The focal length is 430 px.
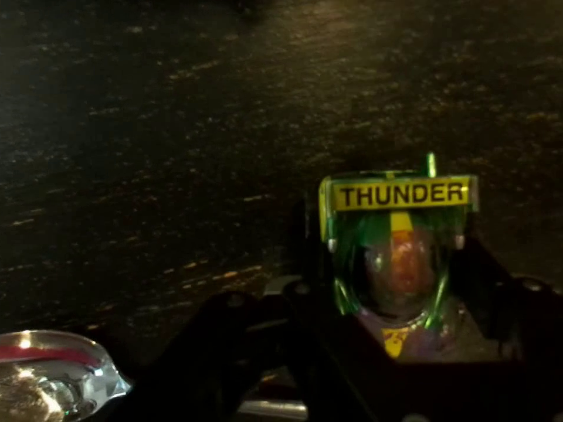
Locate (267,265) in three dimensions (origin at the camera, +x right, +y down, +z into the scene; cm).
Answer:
(-0.6, 2.5, 19.8)

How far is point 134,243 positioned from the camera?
194mm

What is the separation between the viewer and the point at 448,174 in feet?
0.649

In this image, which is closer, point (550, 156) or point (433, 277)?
point (433, 277)

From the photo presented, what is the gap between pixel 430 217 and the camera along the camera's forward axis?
0.151m

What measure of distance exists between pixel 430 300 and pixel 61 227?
0.509 ft

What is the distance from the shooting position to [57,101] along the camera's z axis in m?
0.187

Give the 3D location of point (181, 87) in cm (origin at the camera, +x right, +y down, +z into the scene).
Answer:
(-4.3, -5.3, 18.9)

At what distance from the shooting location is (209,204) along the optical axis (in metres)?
0.194

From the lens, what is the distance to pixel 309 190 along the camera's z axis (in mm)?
195

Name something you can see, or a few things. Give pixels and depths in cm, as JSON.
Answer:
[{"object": "toy car", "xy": [398, 234], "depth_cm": 14.9}, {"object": "shiny spoon", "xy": [23, 375], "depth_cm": 17.6}]

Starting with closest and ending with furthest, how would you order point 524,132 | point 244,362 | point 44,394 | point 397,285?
point 244,362
point 397,285
point 44,394
point 524,132

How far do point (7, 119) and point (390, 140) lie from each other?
0.163 m

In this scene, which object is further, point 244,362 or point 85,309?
point 85,309

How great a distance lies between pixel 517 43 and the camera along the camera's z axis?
0.194 metres

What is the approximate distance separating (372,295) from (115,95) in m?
0.134

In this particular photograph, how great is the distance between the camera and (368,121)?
194 millimetres

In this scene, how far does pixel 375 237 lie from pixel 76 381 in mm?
134
